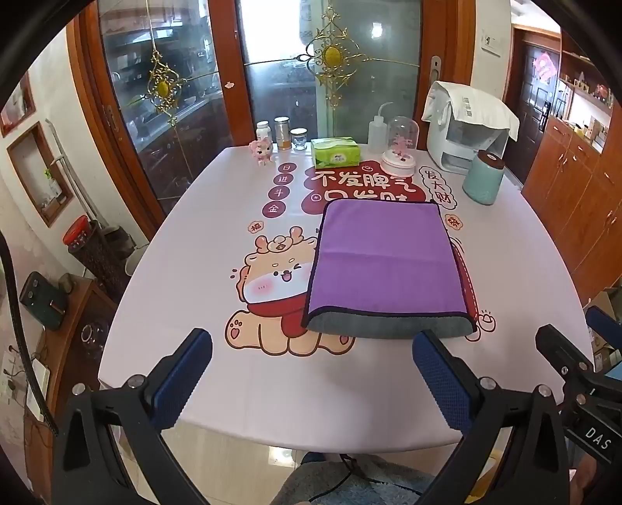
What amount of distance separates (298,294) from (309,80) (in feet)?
2.356

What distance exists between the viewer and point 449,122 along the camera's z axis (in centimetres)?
52.1

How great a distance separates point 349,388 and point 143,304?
425 millimetres

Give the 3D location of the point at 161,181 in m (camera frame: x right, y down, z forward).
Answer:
(-0.803, -0.443, 1.063)

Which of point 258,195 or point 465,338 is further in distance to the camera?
point 258,195

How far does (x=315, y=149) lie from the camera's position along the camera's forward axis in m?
0.616

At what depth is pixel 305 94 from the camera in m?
0.691

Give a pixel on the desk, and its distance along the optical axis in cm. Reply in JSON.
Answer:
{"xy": [272, 400], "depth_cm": 29.8}

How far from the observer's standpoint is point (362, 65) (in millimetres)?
578

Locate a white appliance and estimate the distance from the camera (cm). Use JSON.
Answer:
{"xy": [463, 144], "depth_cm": 56.6}

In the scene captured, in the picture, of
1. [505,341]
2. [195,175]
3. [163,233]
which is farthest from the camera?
[195,175]

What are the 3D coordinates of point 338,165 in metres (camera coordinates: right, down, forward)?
(0.086, -0.288, 0.658)

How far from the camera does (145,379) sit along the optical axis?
0.215 ft

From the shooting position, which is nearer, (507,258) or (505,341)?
(505,341)

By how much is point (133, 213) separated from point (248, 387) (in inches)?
53.11

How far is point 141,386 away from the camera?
0.062m

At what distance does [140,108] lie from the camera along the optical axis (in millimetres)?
708

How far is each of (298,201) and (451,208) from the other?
1.314ft

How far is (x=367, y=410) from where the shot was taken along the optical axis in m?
0.282
